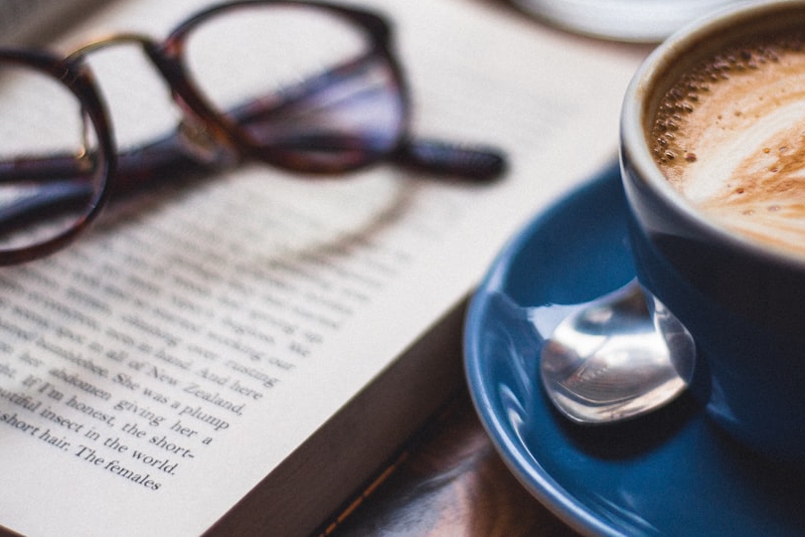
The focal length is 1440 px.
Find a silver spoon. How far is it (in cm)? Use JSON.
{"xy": [617, 358], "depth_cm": 26.8}
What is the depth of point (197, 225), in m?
0.313
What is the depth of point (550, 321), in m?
0.276
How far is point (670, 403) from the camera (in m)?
0.262
